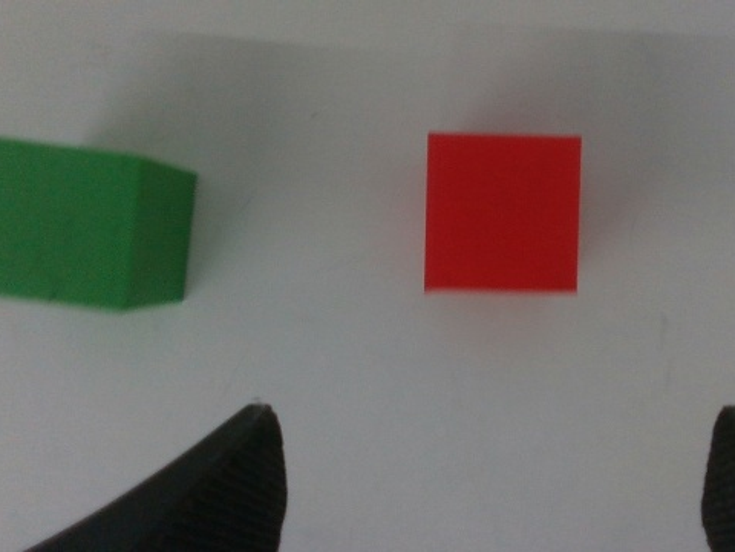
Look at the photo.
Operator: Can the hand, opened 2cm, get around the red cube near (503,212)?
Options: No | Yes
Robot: No
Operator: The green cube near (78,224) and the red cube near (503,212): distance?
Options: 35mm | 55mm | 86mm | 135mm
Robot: 135mm
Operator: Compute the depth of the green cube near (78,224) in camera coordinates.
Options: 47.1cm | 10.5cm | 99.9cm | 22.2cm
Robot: 22.2cm
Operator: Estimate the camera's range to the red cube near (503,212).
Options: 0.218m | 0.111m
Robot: 0.218m
